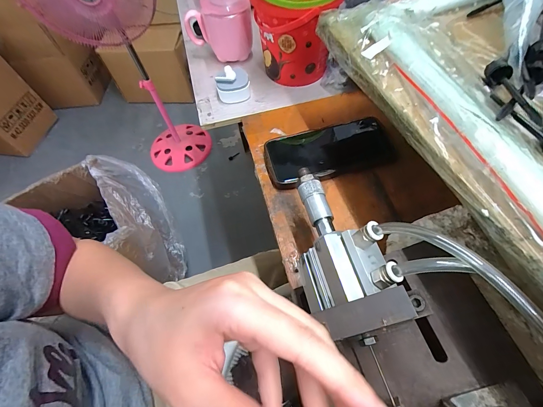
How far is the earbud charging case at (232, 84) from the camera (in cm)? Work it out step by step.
Opposite edges: (228, 65), (228, 104)
True size ≈ 6.2 cm
Apparent size = 104 - 65 = 39 px
Focal length ≈ 270 px
Distance from the camera = focal length · true size / apparent size = 270 · 6.2 / 39 = 42.9 cm
